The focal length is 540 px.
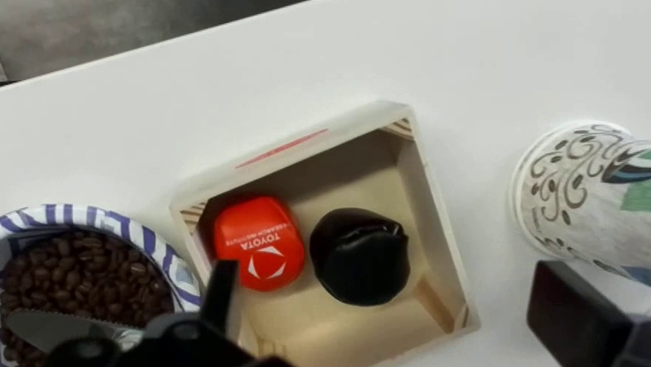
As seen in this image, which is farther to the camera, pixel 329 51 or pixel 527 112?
pixel 527 112

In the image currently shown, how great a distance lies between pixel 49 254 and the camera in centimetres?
30.3

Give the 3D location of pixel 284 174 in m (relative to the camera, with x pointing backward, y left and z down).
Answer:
(-0.331, 0.026, -0.005)

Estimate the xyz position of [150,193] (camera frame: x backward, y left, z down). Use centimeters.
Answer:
(-32.1, 10.6, 0.6)

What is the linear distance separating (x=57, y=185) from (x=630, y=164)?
316mm

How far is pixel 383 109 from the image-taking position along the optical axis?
0.987 ft

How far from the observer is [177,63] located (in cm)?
31.0

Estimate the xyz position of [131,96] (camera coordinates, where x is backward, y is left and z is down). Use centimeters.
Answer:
(-30.9, 11.2, -5.0)

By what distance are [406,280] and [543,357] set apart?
15.1cm

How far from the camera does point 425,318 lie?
33.3 centimetres

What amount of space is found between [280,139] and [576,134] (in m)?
0.18

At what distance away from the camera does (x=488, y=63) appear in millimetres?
343

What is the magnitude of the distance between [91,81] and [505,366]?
33.2 cm

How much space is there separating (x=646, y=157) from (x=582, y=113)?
74 mm

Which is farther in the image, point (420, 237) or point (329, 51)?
point (420, 237)

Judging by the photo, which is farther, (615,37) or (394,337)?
(615,37)

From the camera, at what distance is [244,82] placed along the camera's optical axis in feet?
1.05

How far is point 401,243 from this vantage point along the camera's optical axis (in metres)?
0.30

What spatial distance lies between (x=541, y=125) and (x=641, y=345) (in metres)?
0.26

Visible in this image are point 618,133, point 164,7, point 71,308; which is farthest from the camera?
point 164,7

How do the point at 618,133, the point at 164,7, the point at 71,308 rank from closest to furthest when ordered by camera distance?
the point at 71,308
the point at 618,133
the point at 164,7

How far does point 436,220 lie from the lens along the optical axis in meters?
0.30

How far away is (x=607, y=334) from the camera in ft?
0.42
